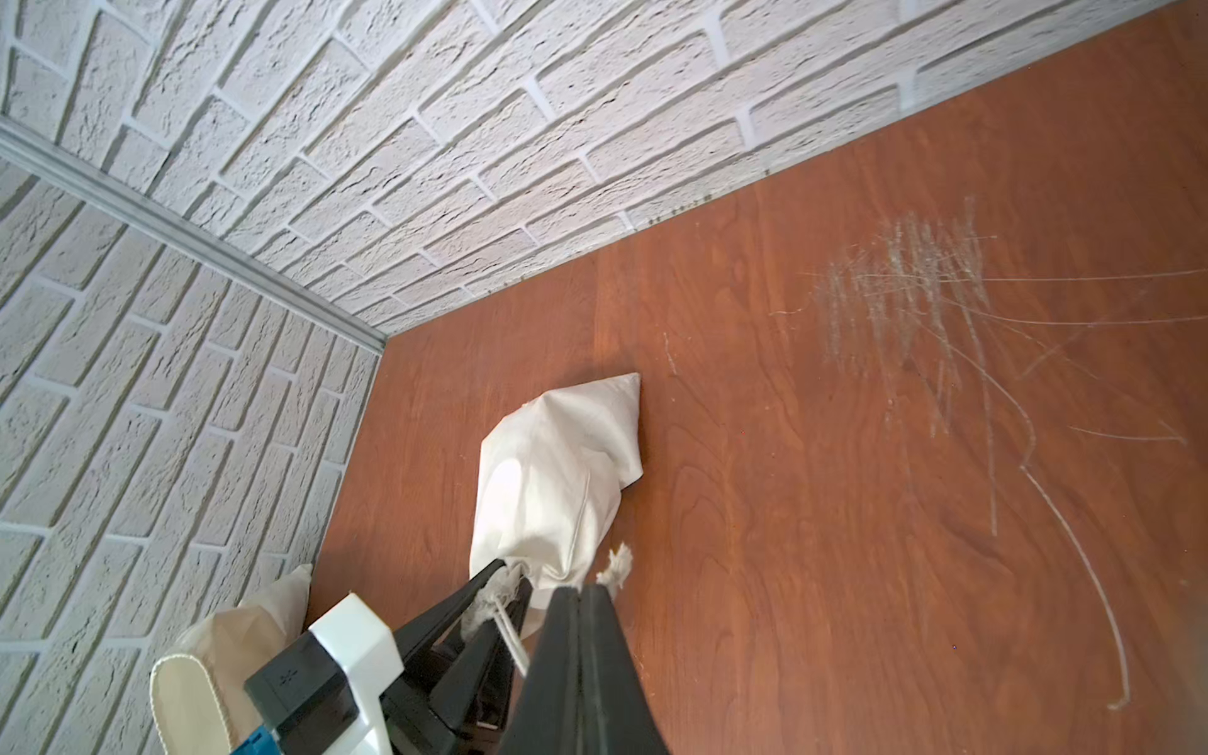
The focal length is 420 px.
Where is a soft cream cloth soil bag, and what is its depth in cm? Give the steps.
Location: (560, 460)
Endpoints: (486, 437), (617, 508)
Size in pixels = sqrt((617 - 486)**2 + (508 - 437)**2) = 149 px
Physical size ~ 13.6 cm
Distance from the camera = focal length * physical size / size in pixels = 420 * 13.6 / 149 = 38.3 cm
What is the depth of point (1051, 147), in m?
0.331
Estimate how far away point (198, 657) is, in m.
0.421
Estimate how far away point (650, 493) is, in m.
0.404
